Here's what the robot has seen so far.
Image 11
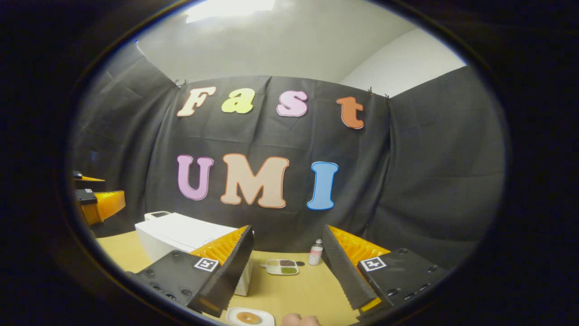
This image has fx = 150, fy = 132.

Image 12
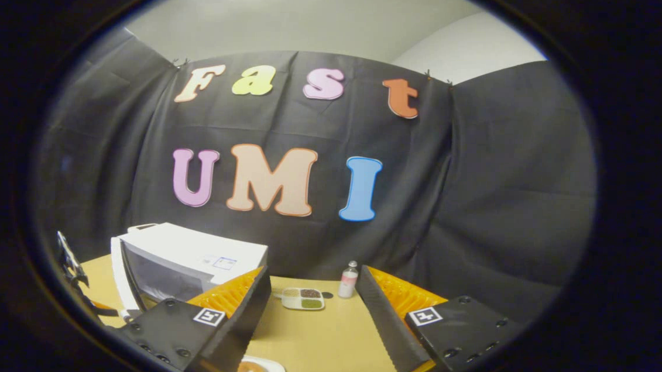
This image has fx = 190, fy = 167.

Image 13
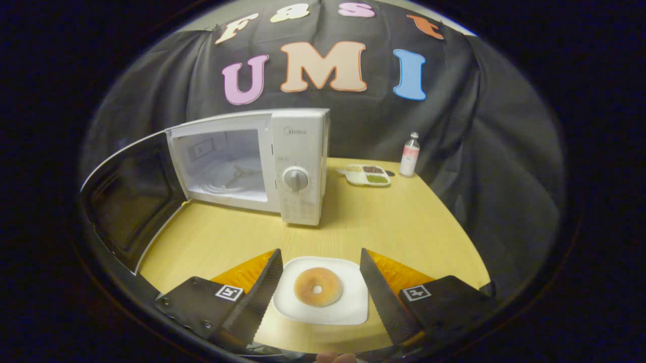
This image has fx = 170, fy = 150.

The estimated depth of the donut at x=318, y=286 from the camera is 215mm.
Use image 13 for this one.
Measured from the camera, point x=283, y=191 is 300mm away.
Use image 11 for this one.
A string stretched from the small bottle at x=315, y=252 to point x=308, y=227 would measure 191mm.
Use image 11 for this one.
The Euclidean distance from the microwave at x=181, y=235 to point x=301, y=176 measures 688mm.
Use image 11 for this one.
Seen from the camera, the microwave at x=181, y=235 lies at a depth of 361mm.
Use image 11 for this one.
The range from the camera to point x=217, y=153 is 797mm.
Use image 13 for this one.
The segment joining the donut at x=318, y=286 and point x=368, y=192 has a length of 363mm.
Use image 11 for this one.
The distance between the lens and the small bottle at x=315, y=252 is 634mm.
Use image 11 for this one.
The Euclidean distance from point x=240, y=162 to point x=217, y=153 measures 164mm.
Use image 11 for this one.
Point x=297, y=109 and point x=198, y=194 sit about 885mm from each other.
